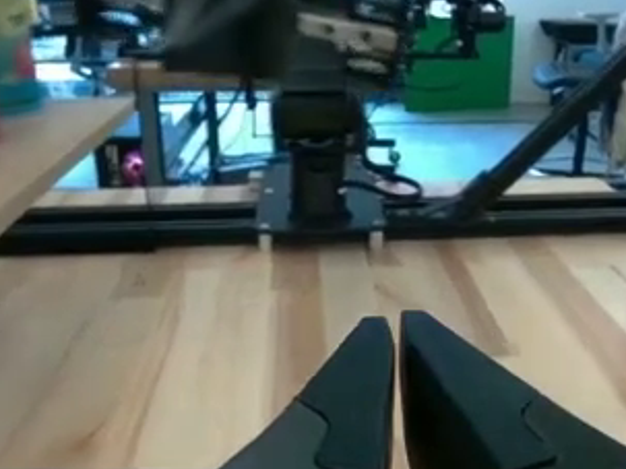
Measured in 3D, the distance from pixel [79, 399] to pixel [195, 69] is 238 millimetres.
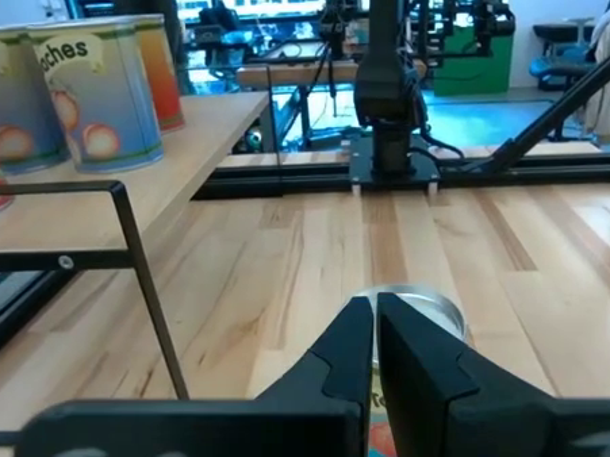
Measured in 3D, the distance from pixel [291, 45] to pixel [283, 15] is 1482 millimetres.
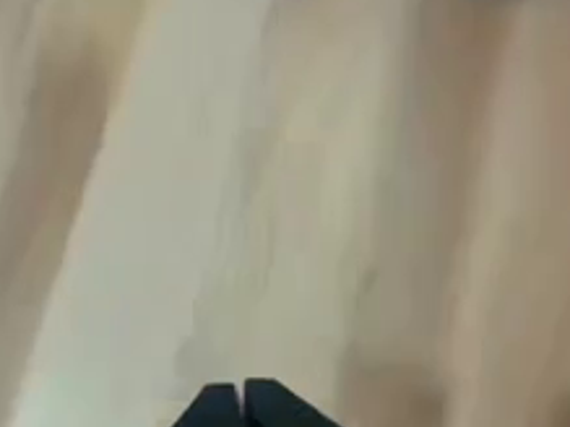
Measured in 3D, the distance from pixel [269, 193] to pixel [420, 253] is 54 millimetres.
